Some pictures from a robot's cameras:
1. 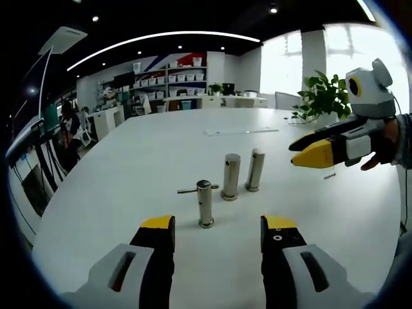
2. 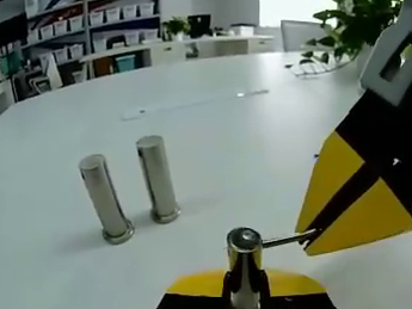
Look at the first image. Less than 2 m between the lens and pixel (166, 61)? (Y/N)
N

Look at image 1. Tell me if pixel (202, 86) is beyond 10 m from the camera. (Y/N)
N

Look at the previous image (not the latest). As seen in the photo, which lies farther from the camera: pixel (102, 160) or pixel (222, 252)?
Ranking pixel (102, 160) and pixel (222, 252) by depth, the farther comes out as pixel (102, 160).

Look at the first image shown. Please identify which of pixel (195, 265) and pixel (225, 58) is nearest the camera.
Of pixel (195, 265) and pixel (225, 58), the shallower in depth is pixel (195, 265).

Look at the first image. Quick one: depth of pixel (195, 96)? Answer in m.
Pixel (195, 96) sits 2.95 m from the camera.

